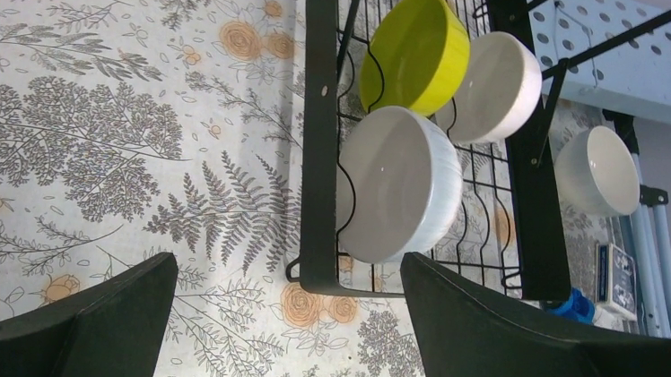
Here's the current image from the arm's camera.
Q: Horizontally speaking, is the white bowl near (x=399, y=160) right of the tool tip?
A: yes
Q: Estimate the straight-line distance from the gripper tips to the yellow-green bowl near (x=420, y=41).
A: roughly 29.0 cm
Q: How far ahead of the fingertips is the white bowl near (x=399, y=160), measured along the gripper's pointing direction?
A: roughly 13.2 cm
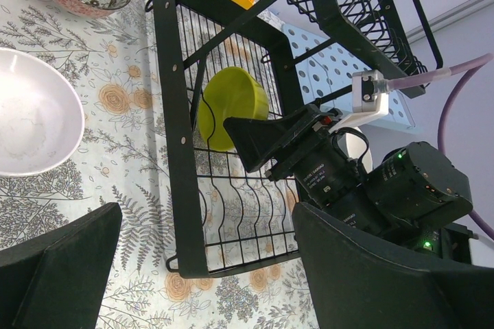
Q: Horizontally speaking, is the white bowl near (x=2, y=112) right of the tool tip?
A: no
Q: Estimate the straight-line distance from the gripper tips to the yellow-green bowl near (x=234, y=94).
A: roughly 28.6 cm
Q: How far ahead of the fingertips is the white bowl near (x=2, y=112), measured along the gripper's pointing direction?
A: roughly 13.3 cm
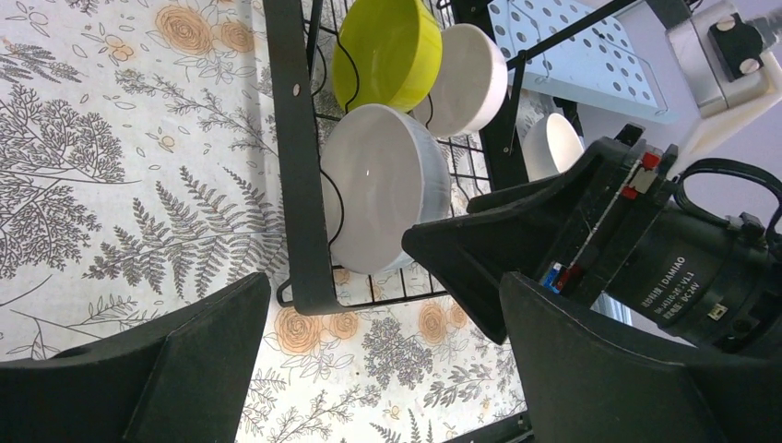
Q: Estimate the straight-line distance from the gripper tips to the yellow-green bowl near (x=389, y=31).
A: roughly 27.0 cm
Q: How far ahead of the fingertips is the white bowl near (x=381, y=159), measured along the gripper's pointing direction?
A: roughly 14.1 cm
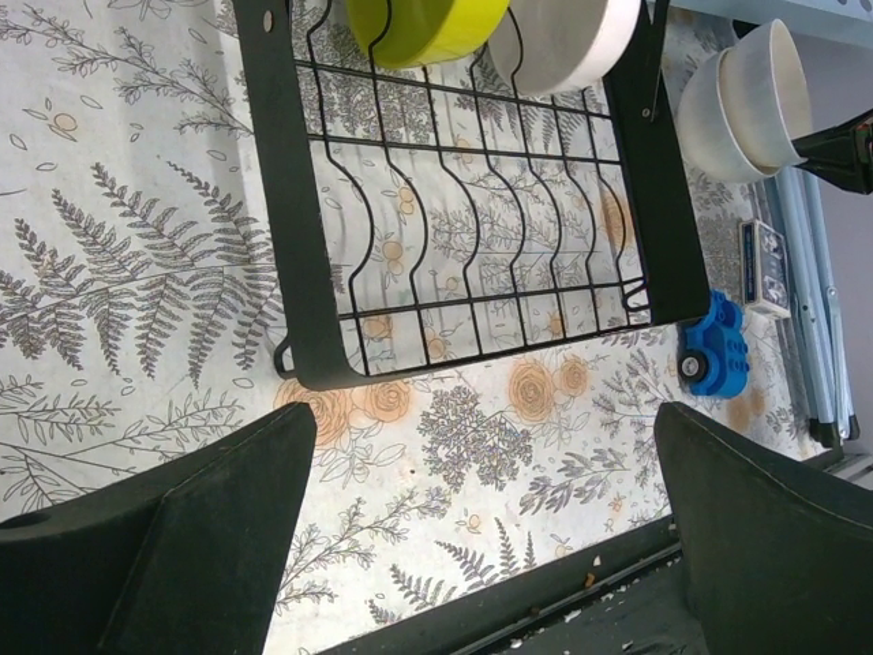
Q: Estimate the straight-line distance from the gripper tips to the white bowl near (x=712, y=153).
A: roughly 44.0 cm
Q: How far ahead of the fingertips is the yellow-green bowl near (x=439, y=27), measured along the gripper's pointing direction?
A: roughly 19.9 cm
